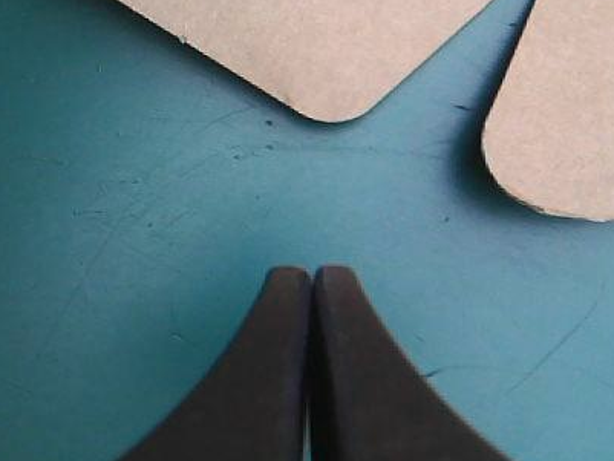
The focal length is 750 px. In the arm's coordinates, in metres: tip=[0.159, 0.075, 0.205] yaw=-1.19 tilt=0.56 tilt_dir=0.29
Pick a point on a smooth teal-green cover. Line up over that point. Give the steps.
Smooth teal-green cover: at (60, 202)
Spot straight below the gripper: (278, 293)
Gap right in the image ~ -0.072 m
Gap up in the image ~ 0.028 m
Image right, in the arm's axes = (cos(yaw), sin(yaw)) = (cos(-1.19), sin(-1.19)) = (0.372, -0.928)
Image up, in the arm's axes = (-sin(yaw), cos(yaw)) = (0.928, 0.372)
Move = gap right * image right + gap up * image up = -0.072 * (0.372, -0.928) + 0.028 * (0.928, 0.372) = (-0.001, 0.077) m
Goal = tip + move = (0.159, 0.075) + (-0.001, 0.077) = (0.158, 0.152) m
Length of the move = sqrt((-0.001)**2 + 0.077**2) = 0.077 m
Lined up before moving (within 0.02 m)? 0.077 >= 0.02, so no
